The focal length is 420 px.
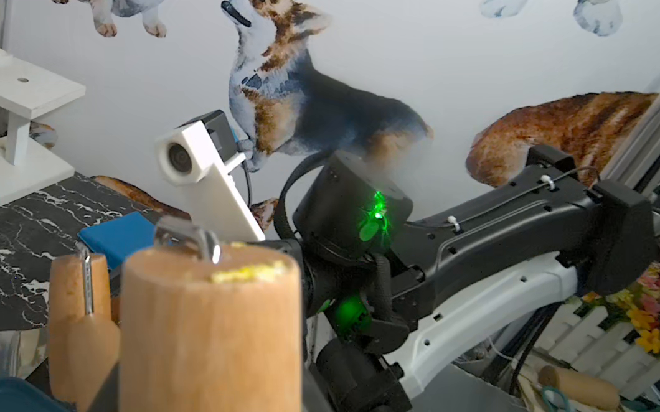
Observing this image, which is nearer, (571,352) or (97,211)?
(97,211)

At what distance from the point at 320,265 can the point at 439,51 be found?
16.62 inches

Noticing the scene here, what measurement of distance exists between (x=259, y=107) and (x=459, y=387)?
503mm

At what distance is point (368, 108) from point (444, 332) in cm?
32.7

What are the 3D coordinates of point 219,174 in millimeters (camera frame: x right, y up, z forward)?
(-75, 20, 276)

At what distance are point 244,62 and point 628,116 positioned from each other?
52.1 cm

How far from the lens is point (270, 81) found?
67.1 centimetres

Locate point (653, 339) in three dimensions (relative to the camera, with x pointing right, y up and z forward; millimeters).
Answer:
(443, -168, 793)

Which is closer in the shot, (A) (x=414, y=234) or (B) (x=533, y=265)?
(A) (x=414, y=234)

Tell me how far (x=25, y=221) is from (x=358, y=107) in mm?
546

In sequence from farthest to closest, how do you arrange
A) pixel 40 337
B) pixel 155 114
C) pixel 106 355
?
pixel 155 114 → pixel 40 337 → pixel 106 355

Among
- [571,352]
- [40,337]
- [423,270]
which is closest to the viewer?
[423,270]

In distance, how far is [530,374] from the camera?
81.7cm

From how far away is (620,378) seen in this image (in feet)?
2.795

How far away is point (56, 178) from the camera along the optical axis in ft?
2.118

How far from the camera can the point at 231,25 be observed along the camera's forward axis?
0.638 meters

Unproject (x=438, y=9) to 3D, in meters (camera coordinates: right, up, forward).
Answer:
(0.145, 0.260, 0.618)

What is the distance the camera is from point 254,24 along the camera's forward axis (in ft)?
2.085

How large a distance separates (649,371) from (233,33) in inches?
31.84

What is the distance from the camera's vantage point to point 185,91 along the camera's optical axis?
684 millimetres

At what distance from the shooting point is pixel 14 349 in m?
0.416

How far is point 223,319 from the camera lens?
66 mm
